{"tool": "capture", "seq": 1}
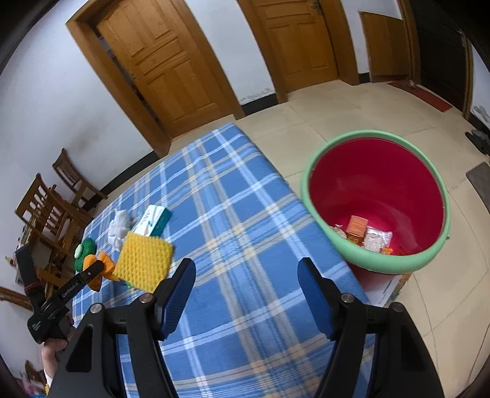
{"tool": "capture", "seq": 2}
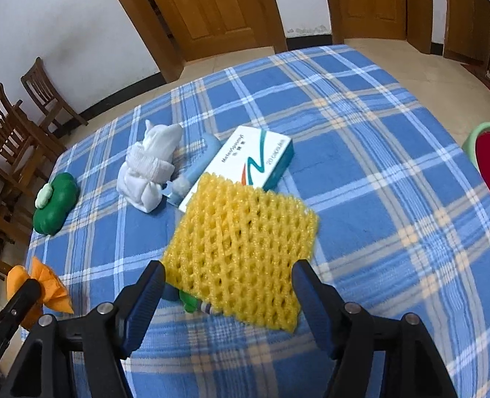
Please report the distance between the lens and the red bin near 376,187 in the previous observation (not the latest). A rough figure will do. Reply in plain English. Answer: That's 1ft.
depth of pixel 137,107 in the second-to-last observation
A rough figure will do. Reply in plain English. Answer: The camera is 5ft from pixel 137,107 in the second-to-last observation.
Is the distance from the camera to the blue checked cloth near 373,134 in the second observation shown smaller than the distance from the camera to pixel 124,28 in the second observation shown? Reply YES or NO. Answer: YES
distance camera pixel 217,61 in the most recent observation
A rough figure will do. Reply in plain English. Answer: Roughly 5ft.
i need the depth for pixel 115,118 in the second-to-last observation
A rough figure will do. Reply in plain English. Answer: It's roughly 4ft from the lens.
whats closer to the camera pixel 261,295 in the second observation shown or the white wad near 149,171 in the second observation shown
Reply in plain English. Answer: pixel 261,295 in the second observation shown
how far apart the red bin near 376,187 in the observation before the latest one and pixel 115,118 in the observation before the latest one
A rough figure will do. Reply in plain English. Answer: 7ft or so.
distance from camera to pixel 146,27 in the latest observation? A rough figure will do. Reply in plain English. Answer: That's 4ft.
